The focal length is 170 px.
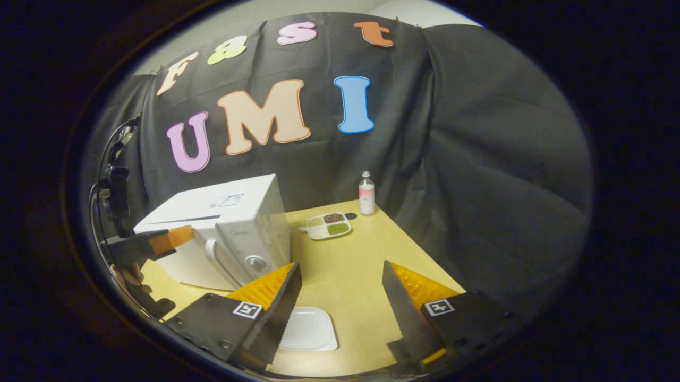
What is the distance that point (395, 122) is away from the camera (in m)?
0.68

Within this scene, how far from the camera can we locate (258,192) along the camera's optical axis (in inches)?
13.87

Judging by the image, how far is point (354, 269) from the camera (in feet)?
1.34

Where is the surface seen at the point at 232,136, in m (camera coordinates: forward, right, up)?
(0.551, -0.437, 0.273)

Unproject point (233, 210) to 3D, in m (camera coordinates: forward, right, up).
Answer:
(0.275, -0.202, -0.032)

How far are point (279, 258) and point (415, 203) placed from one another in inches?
31.01

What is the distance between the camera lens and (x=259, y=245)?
27.5cm

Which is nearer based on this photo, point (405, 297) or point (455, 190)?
point (405, 297)

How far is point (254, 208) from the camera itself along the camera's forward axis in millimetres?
280

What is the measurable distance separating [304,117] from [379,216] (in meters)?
0.54

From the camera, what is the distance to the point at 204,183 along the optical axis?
0.58m

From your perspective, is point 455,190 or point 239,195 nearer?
point 239,195

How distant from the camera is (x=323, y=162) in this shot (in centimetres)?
70.3

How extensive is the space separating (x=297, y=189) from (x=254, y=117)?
400mm

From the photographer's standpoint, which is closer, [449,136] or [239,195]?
[239,195]

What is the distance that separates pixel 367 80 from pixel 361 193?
57.2 centimetres

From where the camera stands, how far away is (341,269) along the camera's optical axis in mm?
414
